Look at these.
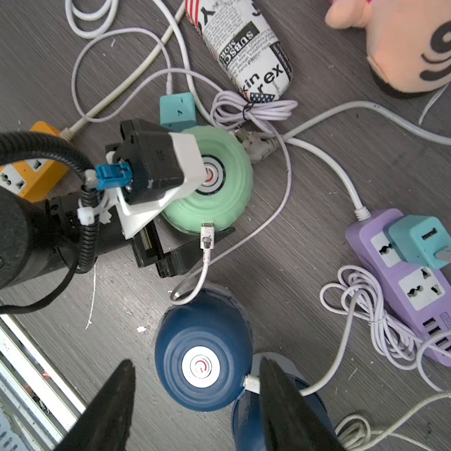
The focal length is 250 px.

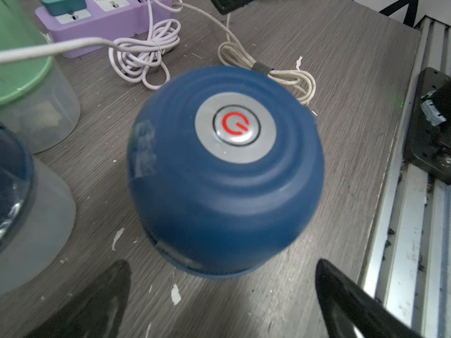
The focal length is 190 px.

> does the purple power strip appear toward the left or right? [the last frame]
left
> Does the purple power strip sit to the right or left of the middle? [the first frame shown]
right
